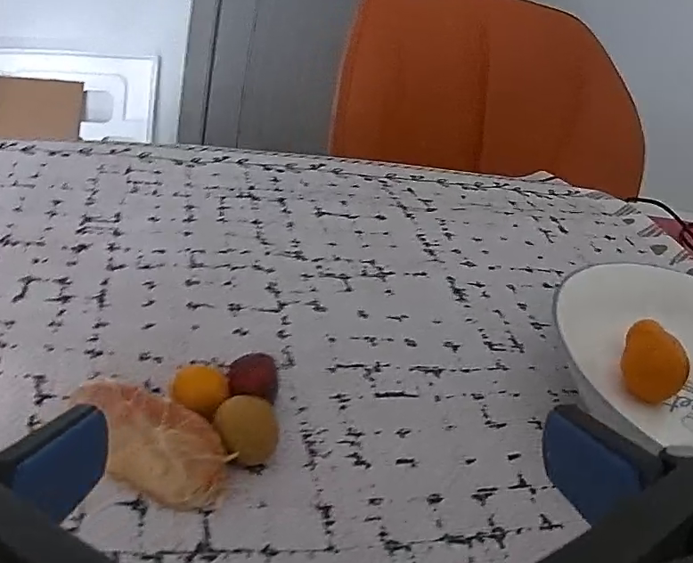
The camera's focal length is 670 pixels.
Question: Which is the closer of the two, pixel (330,496) or pixel (133,103)?
Answer: Pixel (330,496).

Question: Measure pixel (133,103) to pixel (564,365), straight line. Give it in inches.
Answer: 58.9 in.

Question: Work out which of pixel (564,365) and pixel (21,375) is closer to the camera.
Answer: Pixel (21,375).

Question: what depth is pixel (359,324) at
Give it in inches.
Answer: 13.2 in.

